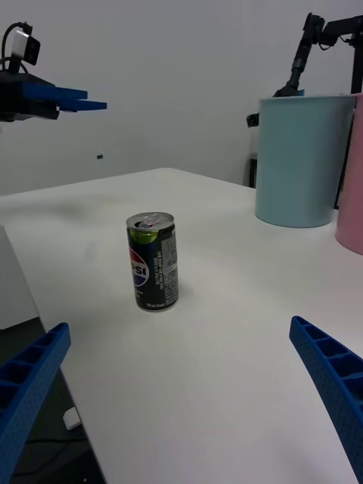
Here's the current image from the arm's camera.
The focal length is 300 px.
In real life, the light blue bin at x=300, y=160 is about 22 cm long.
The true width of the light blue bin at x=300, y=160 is 14 cm.
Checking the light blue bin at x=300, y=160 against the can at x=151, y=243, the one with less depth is the can.
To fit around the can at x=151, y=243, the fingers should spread 5 cm.
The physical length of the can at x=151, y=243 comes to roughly 11 cm.
